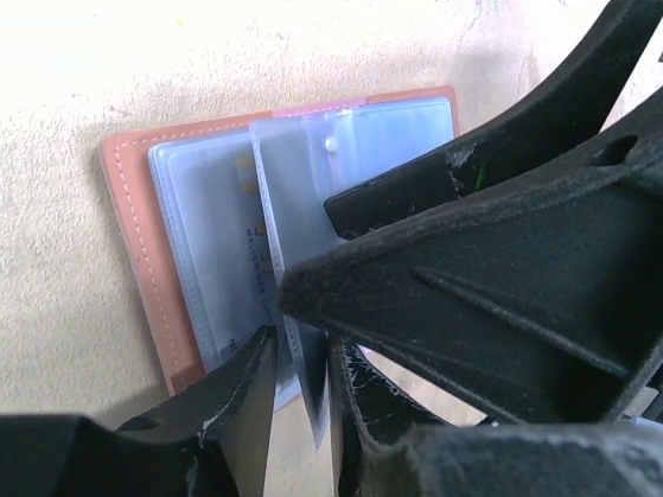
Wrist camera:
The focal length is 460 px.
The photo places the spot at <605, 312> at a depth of 97 mm.
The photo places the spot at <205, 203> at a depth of 141 mm.
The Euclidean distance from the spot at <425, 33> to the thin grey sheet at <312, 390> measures 158 mm.
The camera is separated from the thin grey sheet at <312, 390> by 142 mm.
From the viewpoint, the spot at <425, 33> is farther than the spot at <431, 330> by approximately 93 mm.
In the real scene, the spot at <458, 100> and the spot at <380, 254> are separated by 146 mm, point to point.
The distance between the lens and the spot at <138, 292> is 134 mm.
